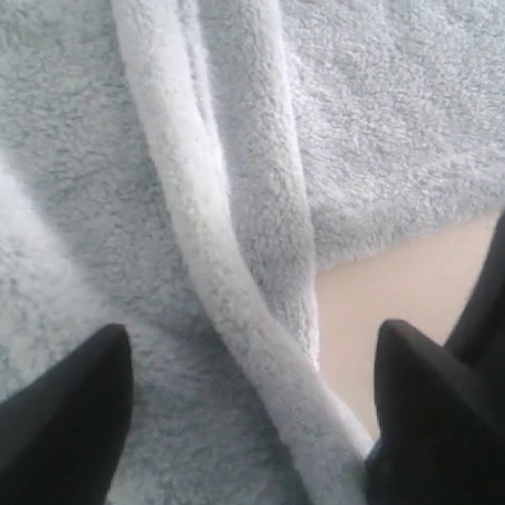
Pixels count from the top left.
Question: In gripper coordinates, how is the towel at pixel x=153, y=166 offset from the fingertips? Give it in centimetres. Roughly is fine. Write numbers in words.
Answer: Left three centimetres; up four centimetres; forward five centimetres

